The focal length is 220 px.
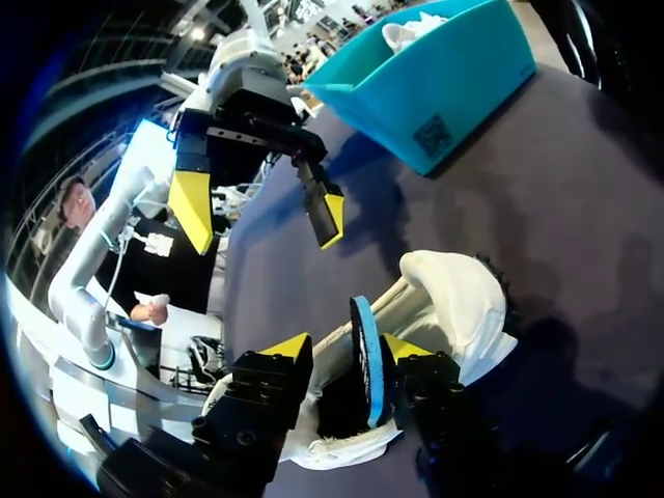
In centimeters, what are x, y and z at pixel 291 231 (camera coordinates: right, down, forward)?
(-11.6, -4.8, 44.3)

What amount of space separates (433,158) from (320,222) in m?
0.165

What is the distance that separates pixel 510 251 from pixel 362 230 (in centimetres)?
19.0

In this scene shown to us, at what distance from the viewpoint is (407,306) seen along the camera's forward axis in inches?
5.39

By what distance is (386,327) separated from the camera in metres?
0.146

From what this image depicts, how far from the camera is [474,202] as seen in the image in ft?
0.636

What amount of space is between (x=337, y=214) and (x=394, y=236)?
116mm

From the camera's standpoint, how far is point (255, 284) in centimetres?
48.5

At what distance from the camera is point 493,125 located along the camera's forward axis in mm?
194

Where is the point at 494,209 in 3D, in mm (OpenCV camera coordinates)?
(146, -45, 177)

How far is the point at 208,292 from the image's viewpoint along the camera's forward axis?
0.793 meters

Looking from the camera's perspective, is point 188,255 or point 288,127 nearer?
point 288,127

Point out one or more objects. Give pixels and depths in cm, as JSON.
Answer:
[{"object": "shoe", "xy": [453, 299], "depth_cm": 8.0}]

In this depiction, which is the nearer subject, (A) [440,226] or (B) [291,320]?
(A) [440,226]

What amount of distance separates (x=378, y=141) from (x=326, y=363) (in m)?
0.332

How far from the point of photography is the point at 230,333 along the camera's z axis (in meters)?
0.516

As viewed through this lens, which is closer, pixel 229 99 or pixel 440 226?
pixel 229 99

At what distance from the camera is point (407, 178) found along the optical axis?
270mm
